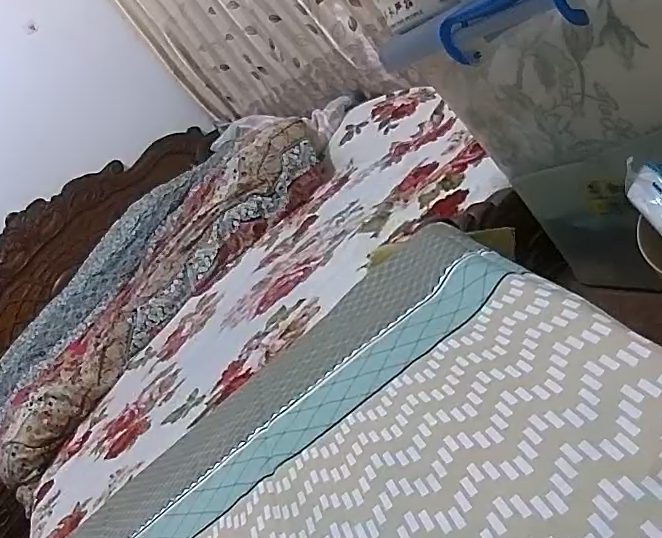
Which object, the point at [542, 274] or the point at [420, 236], has more distance to the camera?
That would be the point at [542, 274].

the depth at the point at [638, 267]?
Roughly 0.639 m from the viewpoint.

Tell me how far into the scene the point at [279, 133] sits, measured from the camera.
I'd estimate 1.702 m.

For the point at [228, 216] and the point at [354, 304], how much farther from the camera is the first?
By about 1.069 m.

Quick one: depth of the point at [259, 408]?
0.566 m or so.

